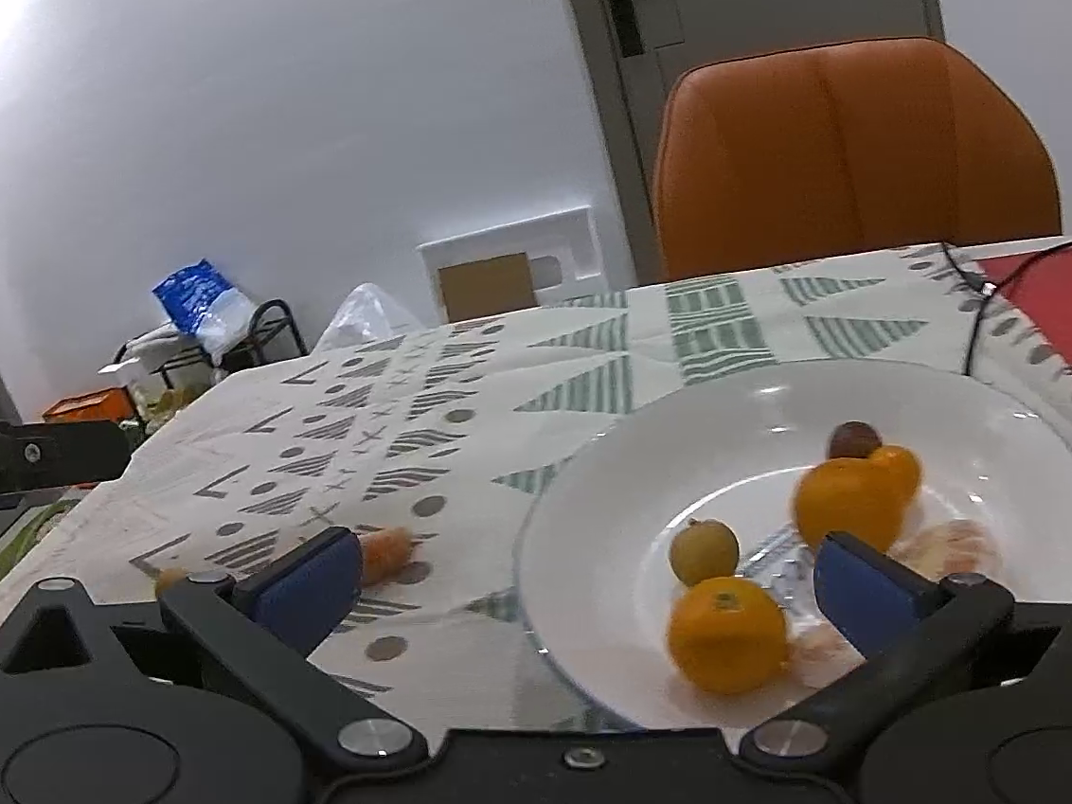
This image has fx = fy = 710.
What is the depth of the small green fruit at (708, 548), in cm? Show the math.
Real size ≈ 2.5 cm
Opposite edges: (668, 560), (737, 540)
Size in the image = √((737 − 668)² + (560 − 540)²) = 72 px
Depth = focal length × real size ÷ size in the image = 710 × 2.5 ÷ 72 = 24.7 cm
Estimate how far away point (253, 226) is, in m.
1.842
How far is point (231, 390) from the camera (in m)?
0.598
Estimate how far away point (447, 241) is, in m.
1.769
